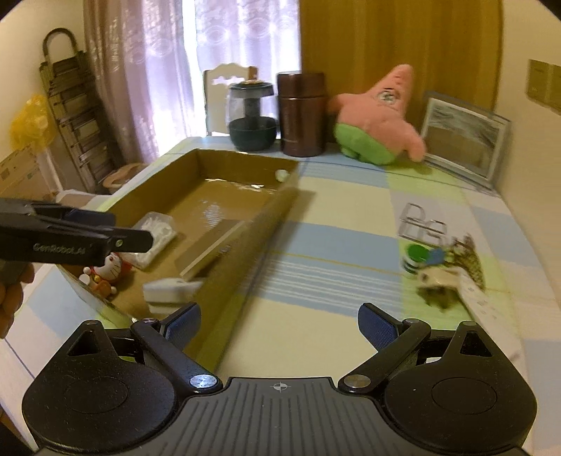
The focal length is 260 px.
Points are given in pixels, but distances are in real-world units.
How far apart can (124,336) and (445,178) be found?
61.7cm

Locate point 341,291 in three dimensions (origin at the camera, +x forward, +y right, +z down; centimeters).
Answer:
(28.8, 7.0, 5.6)

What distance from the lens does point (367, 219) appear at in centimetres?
38.7

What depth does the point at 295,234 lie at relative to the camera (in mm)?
369

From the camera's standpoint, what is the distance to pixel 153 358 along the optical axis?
0.221 ft

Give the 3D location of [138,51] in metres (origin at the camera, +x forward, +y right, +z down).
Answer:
(1.236, -0.960, -1.300)

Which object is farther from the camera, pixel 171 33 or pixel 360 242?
pixel 171 33

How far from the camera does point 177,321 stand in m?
0.099

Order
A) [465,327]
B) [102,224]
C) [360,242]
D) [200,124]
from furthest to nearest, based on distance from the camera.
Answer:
[200,124]
[360,242]
[102,224]
[465,327]

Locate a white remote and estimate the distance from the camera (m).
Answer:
(470, 288), 0.254 m

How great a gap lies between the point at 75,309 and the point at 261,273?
0.856ft

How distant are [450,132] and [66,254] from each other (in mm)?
671

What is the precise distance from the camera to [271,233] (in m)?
0.364

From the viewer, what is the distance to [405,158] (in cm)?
55.0

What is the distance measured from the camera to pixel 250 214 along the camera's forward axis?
402 millimetres

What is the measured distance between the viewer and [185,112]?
4.875ft

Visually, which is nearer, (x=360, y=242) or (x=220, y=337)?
(x=220, y=337)

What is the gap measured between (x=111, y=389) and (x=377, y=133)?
1.777ft

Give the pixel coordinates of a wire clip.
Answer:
[421,221]
